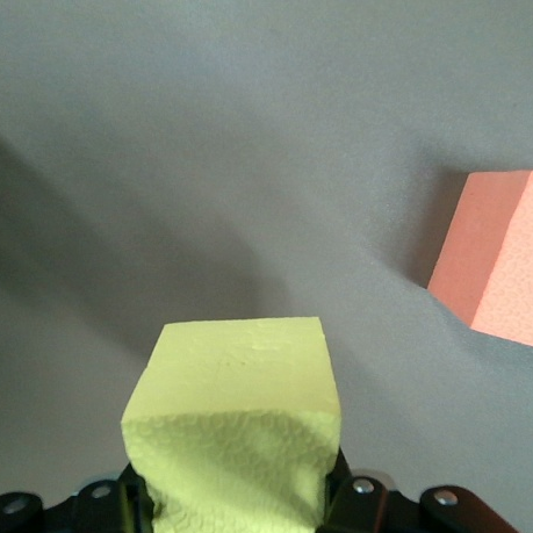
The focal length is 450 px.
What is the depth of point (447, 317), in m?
0.225
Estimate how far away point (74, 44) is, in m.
0.208
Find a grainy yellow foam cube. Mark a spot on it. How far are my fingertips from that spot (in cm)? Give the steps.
Where the fingertips would meet: pixel (243, 444), depth ≈ 16.4 cm
Grainy yellow foam cube: pixel (230, 424), depth ≈ 11.4 cm
Ahead = object depth - fingertip depth = 11.4 - 16.4 = -5.0 cm
Right of the fingertips ≈ 0.0 cm
Down from the fingertips ≈ -2.3 cm
Total distance = sqrt(ahead^2 + right^2 + down^2) = sqrt((-5.0)^2 + 0.0^2 + (-2.3)^2) = 5.5 cm
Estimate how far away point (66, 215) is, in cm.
22.8
